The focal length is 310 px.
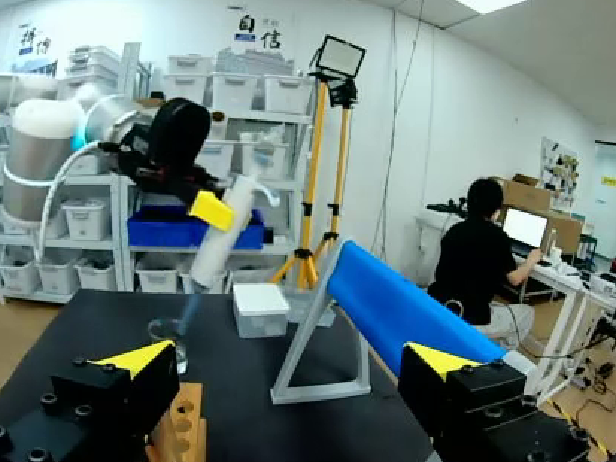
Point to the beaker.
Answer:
[164,333]

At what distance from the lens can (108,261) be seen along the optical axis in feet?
6.488

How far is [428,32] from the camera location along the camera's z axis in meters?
2.453

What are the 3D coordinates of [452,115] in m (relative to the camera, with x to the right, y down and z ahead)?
(1.432, -1.134, 2.722)

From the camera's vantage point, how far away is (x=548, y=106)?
122.08 inches

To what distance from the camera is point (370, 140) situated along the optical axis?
8.352 ft

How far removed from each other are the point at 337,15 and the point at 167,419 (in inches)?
111.71

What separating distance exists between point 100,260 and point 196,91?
139.6cm

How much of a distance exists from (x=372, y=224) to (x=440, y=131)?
44.78 inches

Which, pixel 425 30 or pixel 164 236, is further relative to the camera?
pixel 425 30

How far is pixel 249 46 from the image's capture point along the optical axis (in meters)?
2.109

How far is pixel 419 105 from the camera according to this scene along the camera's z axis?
260.4 centimetres

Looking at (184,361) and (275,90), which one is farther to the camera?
(275,90)

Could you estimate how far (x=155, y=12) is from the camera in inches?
71.71

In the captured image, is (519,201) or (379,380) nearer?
(379,380)

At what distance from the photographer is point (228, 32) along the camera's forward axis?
203.3 centimetres

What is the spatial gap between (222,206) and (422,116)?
2812 mm

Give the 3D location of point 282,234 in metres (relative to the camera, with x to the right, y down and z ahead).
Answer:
(-0.196, 0.028, 2.428)
